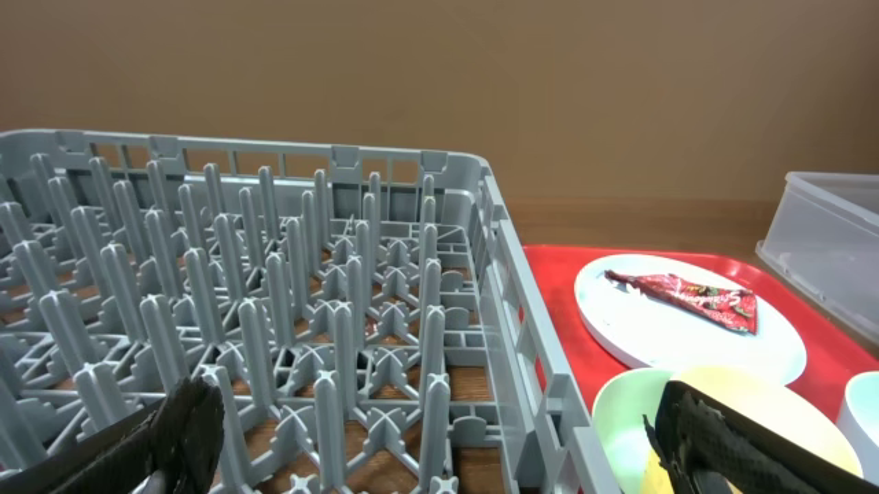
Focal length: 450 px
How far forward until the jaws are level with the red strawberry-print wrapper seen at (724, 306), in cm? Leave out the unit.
27.6
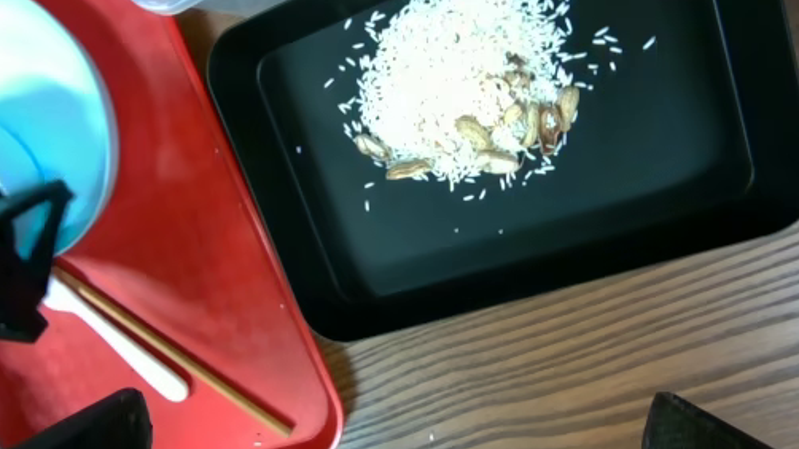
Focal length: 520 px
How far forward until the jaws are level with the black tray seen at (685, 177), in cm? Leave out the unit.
19.3
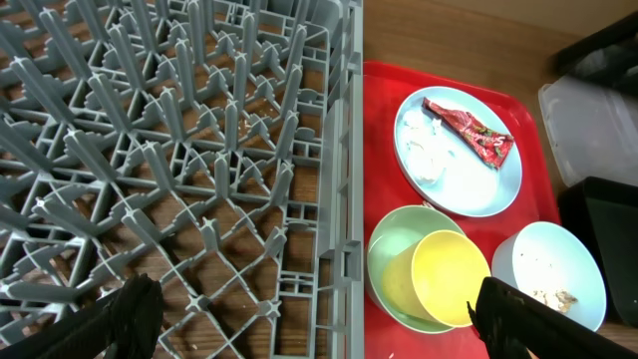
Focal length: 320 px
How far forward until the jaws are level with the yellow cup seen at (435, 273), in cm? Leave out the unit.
17.7
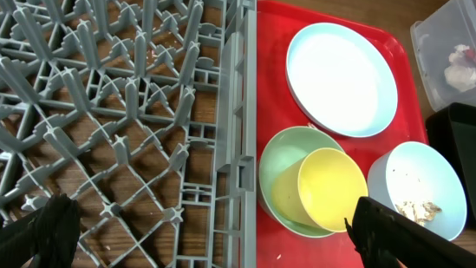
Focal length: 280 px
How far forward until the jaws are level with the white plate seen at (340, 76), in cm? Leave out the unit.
33.7
